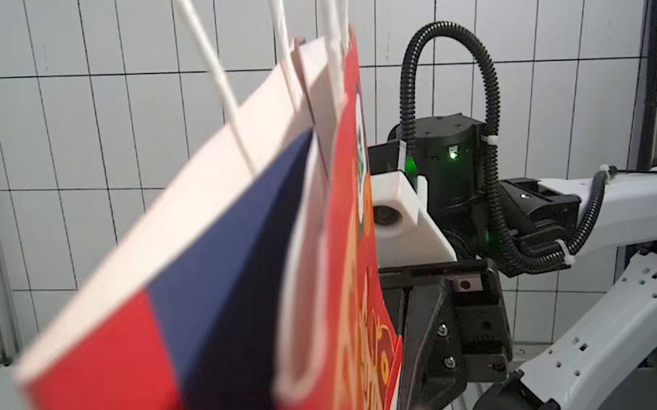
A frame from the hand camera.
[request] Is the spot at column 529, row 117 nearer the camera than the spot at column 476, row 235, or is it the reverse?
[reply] the spot at column 476, row 235
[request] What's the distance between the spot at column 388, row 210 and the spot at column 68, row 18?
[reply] 0.610 m
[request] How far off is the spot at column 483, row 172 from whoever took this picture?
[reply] 0.374 m
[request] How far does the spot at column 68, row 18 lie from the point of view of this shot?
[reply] 0.672 m
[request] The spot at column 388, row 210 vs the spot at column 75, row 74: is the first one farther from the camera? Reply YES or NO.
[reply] NO
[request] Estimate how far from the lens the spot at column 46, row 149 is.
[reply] 0.737 m
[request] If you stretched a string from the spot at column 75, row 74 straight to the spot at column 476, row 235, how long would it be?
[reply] 0.604 m
